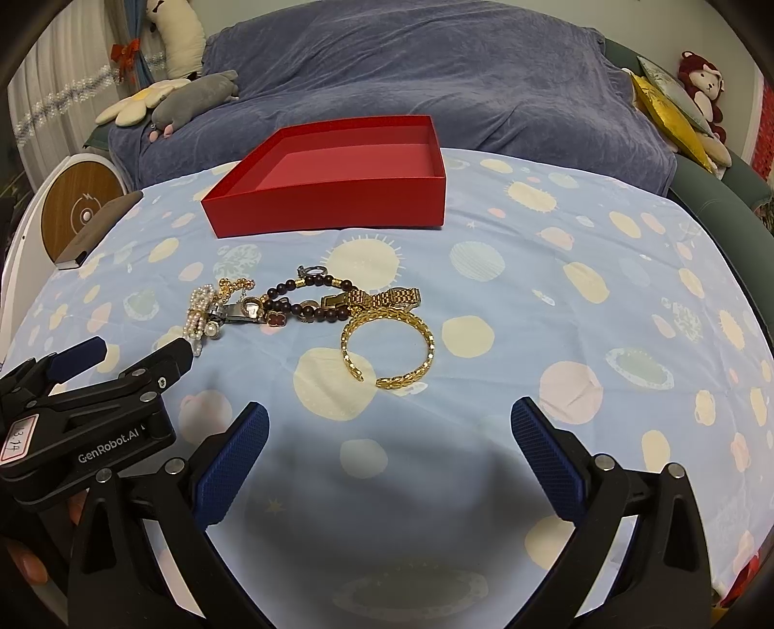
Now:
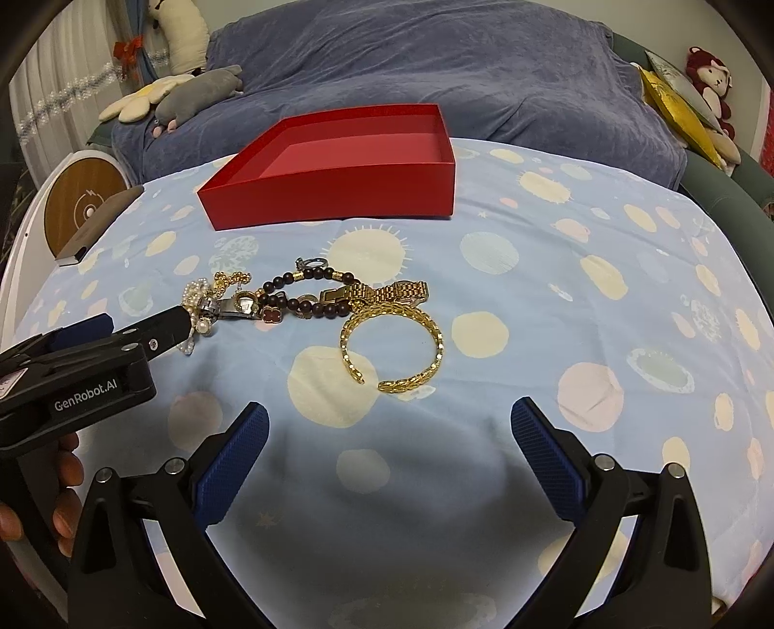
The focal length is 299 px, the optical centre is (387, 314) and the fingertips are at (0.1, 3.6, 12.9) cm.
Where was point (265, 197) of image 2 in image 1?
[266, 207]
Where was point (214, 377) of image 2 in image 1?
[222, 377]
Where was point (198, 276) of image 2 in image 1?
[203, 282]
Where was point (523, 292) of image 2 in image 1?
[508, 298]
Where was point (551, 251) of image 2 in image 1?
[535, 259]
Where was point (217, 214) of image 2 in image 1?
[220, 222]
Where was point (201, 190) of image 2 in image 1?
[204, 200]
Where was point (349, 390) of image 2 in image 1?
[349, 387]
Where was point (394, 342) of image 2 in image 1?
[390, 343]
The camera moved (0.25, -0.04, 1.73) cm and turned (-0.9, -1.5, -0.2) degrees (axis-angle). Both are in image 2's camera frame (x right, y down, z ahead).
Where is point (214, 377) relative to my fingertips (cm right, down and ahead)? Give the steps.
In image 1: (222, 377)
Lens distortion: too large to triangulate
Depth ≈ 16.1 cm
Right of the camera ≈ -10.8 cm
Down from the camera ≈ 3.9 cm
Offset = (right, down, depth) - fingertips = (-10.8, 3.9, 16.1) - (0.1, 3.6, 12.9) = (-10.9, 0.3, 3.2) cm
Would the fingertips close on that exact spot? no
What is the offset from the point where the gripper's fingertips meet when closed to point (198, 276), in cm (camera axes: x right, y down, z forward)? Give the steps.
In image 1: (203, 282)
Lens distortion: too large to triangulate
Depth ≈ 22.2 cm
Right of the camera ≈ -16.6 cm
Down from the camera ≈ -3.3 cm
Offset = (right, down, depth) - fingertips = (-16.6, -3.3, 22.2) - (0.1, 3.6, 12.9) = (-16.7, -6.9, 9.3) cm
Would the fingertips close on that exact spot? no
